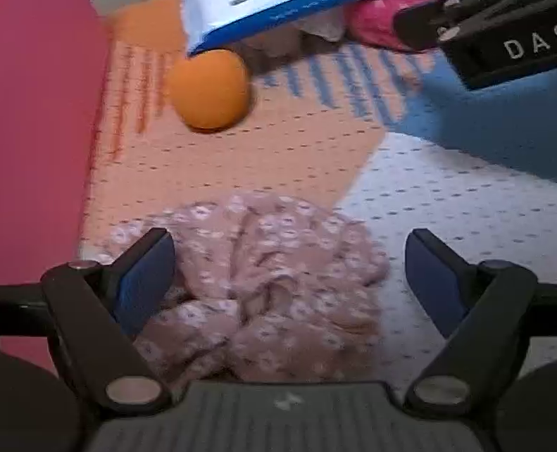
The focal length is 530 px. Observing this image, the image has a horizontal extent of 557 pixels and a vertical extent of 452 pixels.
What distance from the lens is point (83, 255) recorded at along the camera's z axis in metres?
0.23

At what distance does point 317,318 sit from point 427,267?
3.4 cm

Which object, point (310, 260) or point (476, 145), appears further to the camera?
point (476, 145)

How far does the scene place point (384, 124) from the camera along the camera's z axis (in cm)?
23.7

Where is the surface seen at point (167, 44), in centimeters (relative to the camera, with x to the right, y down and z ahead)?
(-7.2, -11.5, 32.1)

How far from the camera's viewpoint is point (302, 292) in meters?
0.15

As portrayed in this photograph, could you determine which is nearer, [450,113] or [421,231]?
[421,231]

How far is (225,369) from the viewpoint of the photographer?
0.489 feet

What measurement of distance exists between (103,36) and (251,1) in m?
0.14

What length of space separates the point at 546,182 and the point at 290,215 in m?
0.11

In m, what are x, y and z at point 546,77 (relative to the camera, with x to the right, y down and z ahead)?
(0.134, -0.068, 0.231)

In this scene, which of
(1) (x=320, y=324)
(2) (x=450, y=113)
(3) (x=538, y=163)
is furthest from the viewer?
(2) (x=450, y=113)

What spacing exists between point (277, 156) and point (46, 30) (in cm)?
13.1

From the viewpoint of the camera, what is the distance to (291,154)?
0.24 metres

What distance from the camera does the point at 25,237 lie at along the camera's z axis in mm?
182

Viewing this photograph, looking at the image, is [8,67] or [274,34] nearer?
[8,67]

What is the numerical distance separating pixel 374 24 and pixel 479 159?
0.311 feet

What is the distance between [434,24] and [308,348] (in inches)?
4.93

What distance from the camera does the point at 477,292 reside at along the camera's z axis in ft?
0.35

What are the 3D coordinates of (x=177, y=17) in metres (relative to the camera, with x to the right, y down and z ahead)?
(-0.072, -0.144, 0.344)

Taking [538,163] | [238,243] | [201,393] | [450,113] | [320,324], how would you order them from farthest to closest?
[450,113], [538,163], [238,243], [320,324], [201,393]

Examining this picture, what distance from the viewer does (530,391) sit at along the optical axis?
0.06 meters

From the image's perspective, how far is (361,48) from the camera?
0.909ft
